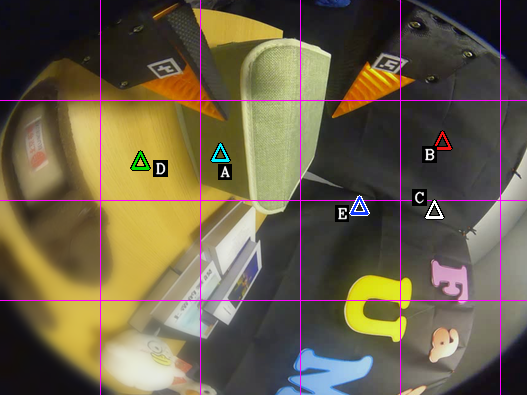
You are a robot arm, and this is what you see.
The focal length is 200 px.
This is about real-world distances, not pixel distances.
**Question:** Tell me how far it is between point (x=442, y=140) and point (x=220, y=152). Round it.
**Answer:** Around 97 centimeters

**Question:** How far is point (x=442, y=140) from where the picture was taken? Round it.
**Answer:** Around 61 centimeters

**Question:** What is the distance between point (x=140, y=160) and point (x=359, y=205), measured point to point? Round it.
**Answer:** Around 104 centimeters

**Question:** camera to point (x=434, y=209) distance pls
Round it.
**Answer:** Around 83 centimeters

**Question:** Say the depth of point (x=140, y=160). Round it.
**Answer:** Around 23 centimeters

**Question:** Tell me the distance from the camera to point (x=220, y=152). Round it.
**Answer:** Around 27 centimeters

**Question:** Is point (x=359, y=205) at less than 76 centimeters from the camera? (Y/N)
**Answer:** N

